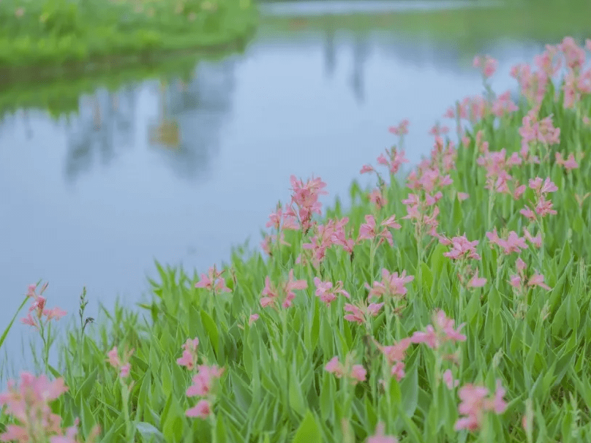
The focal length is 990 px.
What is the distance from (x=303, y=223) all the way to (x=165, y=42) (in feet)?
38.4

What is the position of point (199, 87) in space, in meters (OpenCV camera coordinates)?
(-1.09, -1.53, 11.28)

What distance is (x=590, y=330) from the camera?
3.13 metres

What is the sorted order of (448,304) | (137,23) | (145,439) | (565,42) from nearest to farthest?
(145,439) → (448,304) → (565,42) → (137,23)

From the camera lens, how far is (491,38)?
15428 mm

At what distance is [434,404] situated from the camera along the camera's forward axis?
2.48 meters

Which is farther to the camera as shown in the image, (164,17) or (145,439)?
(164,17)

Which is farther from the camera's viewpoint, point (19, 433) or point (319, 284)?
point (319, 284)

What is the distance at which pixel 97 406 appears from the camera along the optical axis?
3008mm

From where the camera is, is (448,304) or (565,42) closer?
(448,304)

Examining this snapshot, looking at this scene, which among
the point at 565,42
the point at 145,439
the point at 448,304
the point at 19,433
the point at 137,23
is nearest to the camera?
the point at 19,433

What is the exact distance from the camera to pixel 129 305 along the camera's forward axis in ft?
14.5

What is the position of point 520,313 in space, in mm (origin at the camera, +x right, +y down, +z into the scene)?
(667, 272, 2904)

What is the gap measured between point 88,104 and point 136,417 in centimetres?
780

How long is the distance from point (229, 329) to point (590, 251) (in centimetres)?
146

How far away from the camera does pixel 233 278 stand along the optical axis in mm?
3463

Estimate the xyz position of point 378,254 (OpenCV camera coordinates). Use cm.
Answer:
(33, 13, 392)

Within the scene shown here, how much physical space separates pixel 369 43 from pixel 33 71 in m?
5.58

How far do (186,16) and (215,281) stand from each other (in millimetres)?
14050

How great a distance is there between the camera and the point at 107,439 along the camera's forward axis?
261 centimetres

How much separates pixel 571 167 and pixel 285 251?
1.31 metres

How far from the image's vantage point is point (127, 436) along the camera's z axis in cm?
255

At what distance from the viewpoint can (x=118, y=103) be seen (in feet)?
33.1
